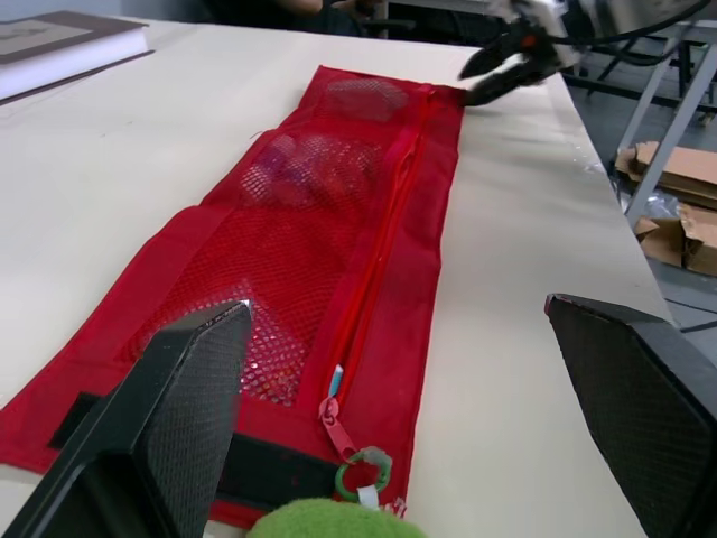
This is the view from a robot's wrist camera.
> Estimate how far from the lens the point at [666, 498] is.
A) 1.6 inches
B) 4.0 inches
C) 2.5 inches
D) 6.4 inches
C)
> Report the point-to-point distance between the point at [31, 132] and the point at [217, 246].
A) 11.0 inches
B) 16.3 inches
A)
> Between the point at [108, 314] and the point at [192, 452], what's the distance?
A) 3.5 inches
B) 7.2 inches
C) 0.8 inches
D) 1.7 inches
B)
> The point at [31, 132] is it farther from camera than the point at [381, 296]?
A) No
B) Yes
B)
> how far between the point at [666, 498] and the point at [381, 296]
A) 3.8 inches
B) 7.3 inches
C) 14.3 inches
B)
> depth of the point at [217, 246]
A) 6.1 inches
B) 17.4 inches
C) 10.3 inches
C)
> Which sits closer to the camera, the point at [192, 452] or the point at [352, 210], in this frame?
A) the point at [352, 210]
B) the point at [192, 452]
B)
